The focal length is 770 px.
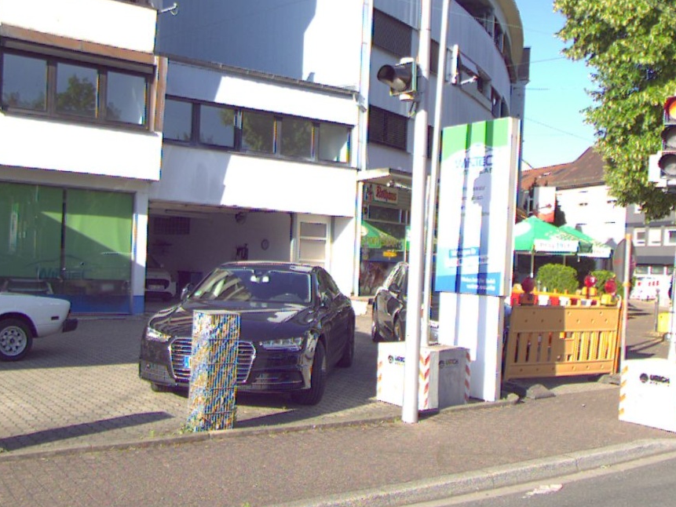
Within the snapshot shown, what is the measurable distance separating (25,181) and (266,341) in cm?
1105

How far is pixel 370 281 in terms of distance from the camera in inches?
897

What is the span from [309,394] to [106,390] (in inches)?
85.2

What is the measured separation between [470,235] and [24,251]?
11.2 metres

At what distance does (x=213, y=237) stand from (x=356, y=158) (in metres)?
6.07

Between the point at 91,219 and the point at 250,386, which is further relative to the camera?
the point at 91,219

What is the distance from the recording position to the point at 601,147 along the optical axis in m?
17.3

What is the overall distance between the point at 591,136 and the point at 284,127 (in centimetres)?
903

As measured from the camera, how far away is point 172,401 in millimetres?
7699

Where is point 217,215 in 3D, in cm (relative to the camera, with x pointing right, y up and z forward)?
(-396, 119, 2506)

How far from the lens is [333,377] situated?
954cm

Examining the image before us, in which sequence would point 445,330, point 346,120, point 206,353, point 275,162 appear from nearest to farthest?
point 206,353, point 445,330, point 275,162, point 346,120

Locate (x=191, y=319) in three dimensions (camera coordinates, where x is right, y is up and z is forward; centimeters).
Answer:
(-125, -54, 645)

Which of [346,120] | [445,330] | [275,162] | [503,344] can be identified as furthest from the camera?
[346,120]

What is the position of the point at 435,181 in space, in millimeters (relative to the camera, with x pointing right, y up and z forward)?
(1141, 821, 9385)

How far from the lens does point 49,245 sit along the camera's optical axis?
1677 cm

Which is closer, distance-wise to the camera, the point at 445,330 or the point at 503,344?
the point at 445,330

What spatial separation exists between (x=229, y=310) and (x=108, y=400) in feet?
6.16

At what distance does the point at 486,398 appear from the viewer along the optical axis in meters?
8.41

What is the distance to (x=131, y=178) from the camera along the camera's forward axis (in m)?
17.8

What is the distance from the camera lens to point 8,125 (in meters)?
15.4

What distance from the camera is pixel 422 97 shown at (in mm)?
7490
